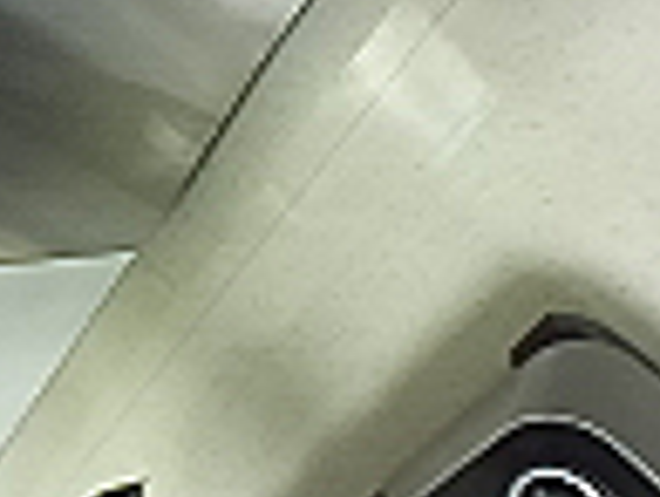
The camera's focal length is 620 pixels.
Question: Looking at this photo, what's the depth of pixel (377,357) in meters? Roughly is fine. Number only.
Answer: 0.76

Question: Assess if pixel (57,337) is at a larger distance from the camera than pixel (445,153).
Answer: yes

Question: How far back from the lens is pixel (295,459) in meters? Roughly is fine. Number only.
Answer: 0.81

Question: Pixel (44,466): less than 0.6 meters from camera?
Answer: no

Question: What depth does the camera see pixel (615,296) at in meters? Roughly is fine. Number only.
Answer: 0.65

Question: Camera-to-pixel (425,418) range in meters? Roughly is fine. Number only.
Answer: 0.74

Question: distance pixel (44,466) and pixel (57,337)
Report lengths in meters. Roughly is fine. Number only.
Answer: 0.34

